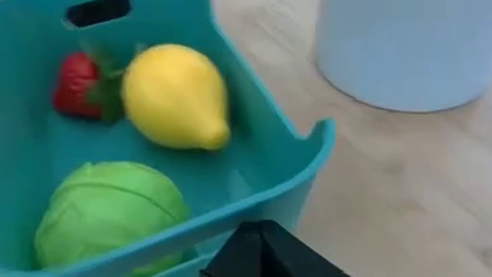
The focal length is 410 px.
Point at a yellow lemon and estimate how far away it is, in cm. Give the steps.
Pixel: (173, 85)
Opposite edges: (123, 97), (226, 97)
Size in the image = 226 − 123 = 103 px
Actual size ≈ 4.5 cm
Depth = focal length × actual size / size in the image = 410 × 4.5 / 103 = 17.9 cm
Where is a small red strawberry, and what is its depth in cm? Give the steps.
Pixel: (86, 98)
Opposite edges: (85, 116), (94, 60)
Size in the image = √((94 − 85)² + (116 − 60)²) = 57 px
Actual size ≈ 2.8 cm
Depth = focal length × actual size / size in the image = 410 × 2.8 / 57 = 20.1 cm
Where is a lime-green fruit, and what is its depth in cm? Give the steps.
Pixel: (117, 201)
Opposite edges: (37, 229), (171, 182)
Size in the image = √((171 − 37)² + (229 − 182)²) = 142 px
Actual size ≈ 4.6 cm
Depth = focal length × actual size / size in the image = 410 × 4.6 / 142 = 13.3 cm
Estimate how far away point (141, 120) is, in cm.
17.3
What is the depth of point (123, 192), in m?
0.130
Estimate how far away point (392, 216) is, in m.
0.167
